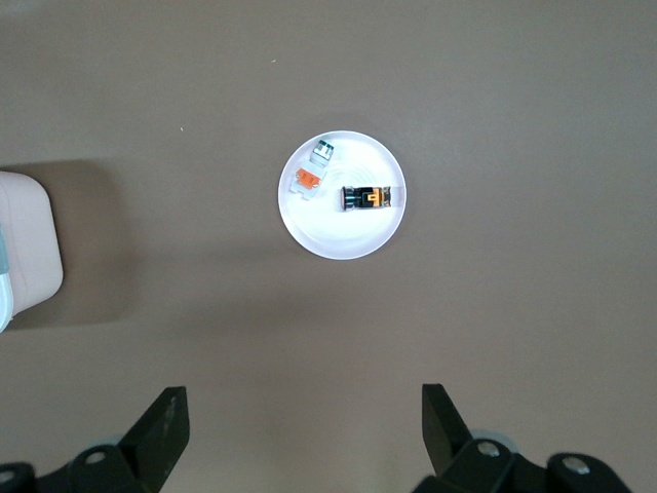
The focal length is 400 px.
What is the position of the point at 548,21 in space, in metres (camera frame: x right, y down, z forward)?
(0.300, -0.313, 0.542)

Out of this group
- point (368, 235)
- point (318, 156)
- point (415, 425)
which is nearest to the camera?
point (318, 156)

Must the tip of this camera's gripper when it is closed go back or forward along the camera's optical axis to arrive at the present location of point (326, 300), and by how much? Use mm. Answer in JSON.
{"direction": "forward", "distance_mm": 449}

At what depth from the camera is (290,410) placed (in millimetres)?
640

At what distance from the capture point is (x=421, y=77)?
1.841 ft

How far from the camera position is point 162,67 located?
0.57 metres

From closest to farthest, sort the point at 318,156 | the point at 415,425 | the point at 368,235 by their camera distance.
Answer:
the point at 318,156
the point at 368,235
the point at 415,425

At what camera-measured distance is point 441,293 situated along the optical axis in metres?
0.60

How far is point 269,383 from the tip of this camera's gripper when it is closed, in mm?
504

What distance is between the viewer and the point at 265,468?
2.153 feet

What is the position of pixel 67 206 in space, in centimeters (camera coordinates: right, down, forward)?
(-40.9, -6.4, 61.1)

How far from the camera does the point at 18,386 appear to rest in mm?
656

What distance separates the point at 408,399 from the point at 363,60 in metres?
0.52

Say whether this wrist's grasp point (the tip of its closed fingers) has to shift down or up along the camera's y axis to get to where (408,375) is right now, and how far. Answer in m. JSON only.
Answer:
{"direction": "down", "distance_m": 0.140}

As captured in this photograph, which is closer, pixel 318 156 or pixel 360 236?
pixel 318 156

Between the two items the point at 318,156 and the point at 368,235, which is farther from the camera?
the point at 368,235

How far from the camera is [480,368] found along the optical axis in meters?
0.61

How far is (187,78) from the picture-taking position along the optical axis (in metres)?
0.58

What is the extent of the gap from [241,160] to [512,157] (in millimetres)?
395

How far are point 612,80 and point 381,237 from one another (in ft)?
1.27

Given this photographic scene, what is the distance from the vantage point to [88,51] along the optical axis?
57.7 centimetres

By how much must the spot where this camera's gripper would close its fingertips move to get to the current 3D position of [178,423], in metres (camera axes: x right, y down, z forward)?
(-0.044, 0.003, -0.024)

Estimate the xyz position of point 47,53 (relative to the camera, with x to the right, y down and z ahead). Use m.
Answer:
(-0.417, -0.286, 0.580)

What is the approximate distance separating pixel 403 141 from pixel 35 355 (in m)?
0.68

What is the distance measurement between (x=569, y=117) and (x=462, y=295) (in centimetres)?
29.5

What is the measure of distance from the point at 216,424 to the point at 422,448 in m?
0.34
